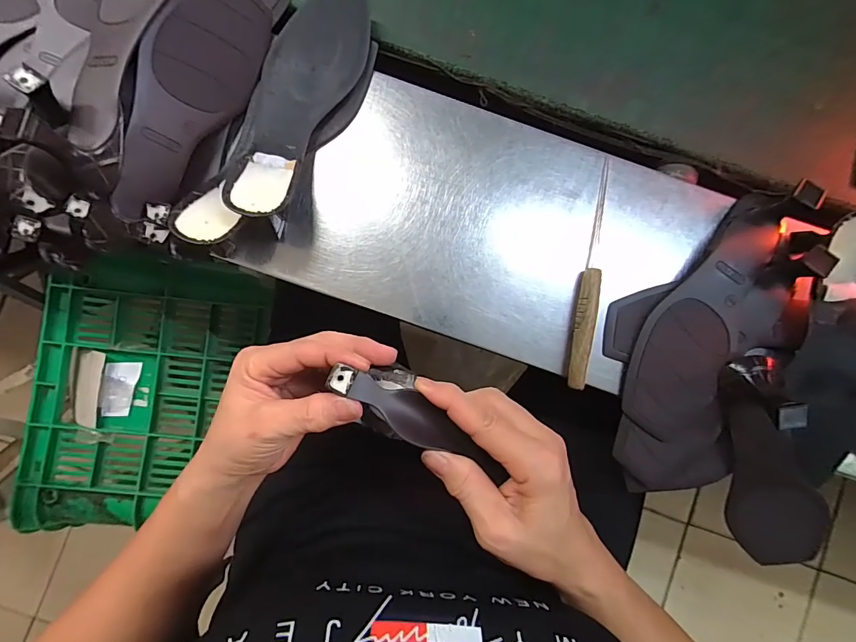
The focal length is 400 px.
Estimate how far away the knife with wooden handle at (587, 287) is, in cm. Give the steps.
Edge pixels: (604, 159), (575, 389)
Actual span ≈ 19.6 cm
Span in the image = √((604 − 575)² + (389 − 159)²) = 232 px
Distance = focal length × actual span / span in the image = 400 × 19.6 / 232 = 33.8 cm
